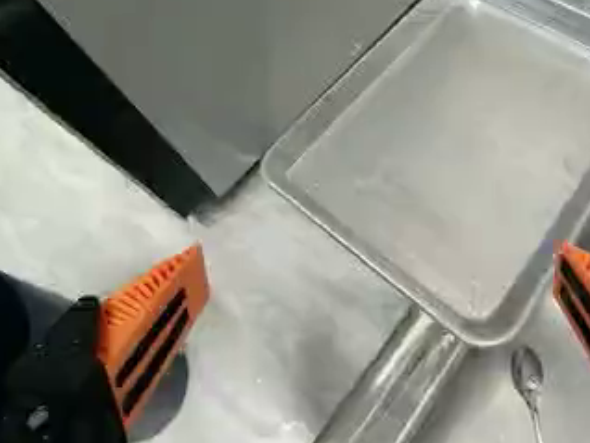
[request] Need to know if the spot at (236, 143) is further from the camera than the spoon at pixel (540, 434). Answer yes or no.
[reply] no
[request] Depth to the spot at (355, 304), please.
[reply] 34.4 centimetres
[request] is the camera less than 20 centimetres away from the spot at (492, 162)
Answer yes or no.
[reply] no
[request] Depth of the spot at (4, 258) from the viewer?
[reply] 42.0 centimetres
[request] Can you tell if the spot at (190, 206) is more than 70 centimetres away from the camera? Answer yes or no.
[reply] no
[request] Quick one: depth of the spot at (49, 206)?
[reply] 42.7 centimetres
